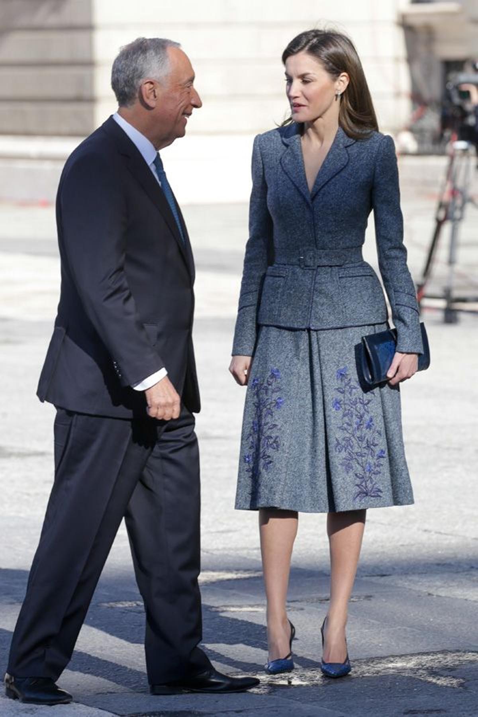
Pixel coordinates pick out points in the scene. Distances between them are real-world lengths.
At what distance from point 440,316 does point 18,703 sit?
20.1 metres

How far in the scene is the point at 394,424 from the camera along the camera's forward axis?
32.0 ft

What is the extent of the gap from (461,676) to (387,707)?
27.0 inches

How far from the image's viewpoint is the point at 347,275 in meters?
9.74

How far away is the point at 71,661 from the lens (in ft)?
32.9

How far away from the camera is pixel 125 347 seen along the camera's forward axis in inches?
340

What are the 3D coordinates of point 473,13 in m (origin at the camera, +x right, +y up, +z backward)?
(4.49, 6.59, -63.84)

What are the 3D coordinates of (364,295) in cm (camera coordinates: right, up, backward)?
(37, 18, -973)

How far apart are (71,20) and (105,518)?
164ft

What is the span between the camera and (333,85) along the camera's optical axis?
9656 mm

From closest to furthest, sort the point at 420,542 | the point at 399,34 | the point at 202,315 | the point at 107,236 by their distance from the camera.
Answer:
the point at 107,236, the point at 420,542, the point at 202,315, the point at 399,34

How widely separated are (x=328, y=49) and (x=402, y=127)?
5266 centimetres

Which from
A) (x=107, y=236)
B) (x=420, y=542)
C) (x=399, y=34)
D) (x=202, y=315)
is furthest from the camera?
(x=399, y=34)

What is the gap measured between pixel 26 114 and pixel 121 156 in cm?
5206

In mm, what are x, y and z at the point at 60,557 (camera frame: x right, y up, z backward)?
(-477, -532, -8906)

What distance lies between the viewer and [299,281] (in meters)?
9.74

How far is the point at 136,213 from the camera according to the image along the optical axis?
880cm

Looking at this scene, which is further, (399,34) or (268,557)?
(399,34)

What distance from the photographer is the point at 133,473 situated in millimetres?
9062

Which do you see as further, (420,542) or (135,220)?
(420,542)

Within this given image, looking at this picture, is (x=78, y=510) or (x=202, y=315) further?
(x=202, y=315)

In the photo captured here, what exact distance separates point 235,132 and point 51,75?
3.42m

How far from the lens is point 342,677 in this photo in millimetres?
9609
